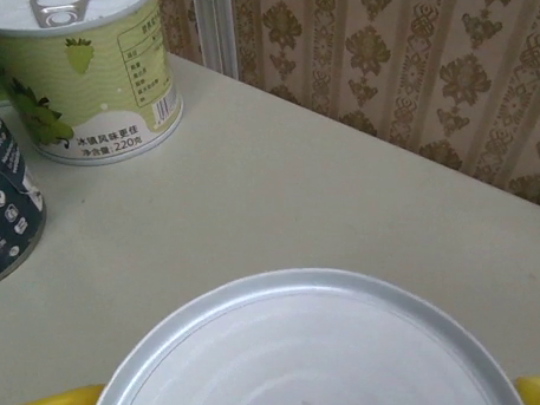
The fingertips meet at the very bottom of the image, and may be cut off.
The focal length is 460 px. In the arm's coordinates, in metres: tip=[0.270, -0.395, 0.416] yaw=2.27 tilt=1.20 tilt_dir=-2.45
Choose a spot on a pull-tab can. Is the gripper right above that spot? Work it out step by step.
Pull-tab can: pixel (303, 400)
Going straight down, the gripper lands at: (315, 403)
Error right in the picture ≈ -0.003 m
Error up in the picture ≈ -0.007 m
Picture right, in the arm's axes = (cos(yaw), sin(yaw)) = (cos(2.27), sin(2.27)) = (-0.644, 0.765)
Picture up, in the arm's axes = (-sin(yaw), cos(yaw)) = (-0.765, -0.644)
Move = error right · picture right + error up · picture up = -0.003 · (-0.644, 0.765) + (-0.007) · (-0.765, -0.644) = (0.007, 0.002) m
New position = tip + move = (0.270, -0.395) + (0.007, 0.002) = (0.277, -0.393) m
Distance to move = √(0.007² + 0.002²) = 0.007 m
Lined up (within 0.02 m)? 0.007 < 0.02, so yes
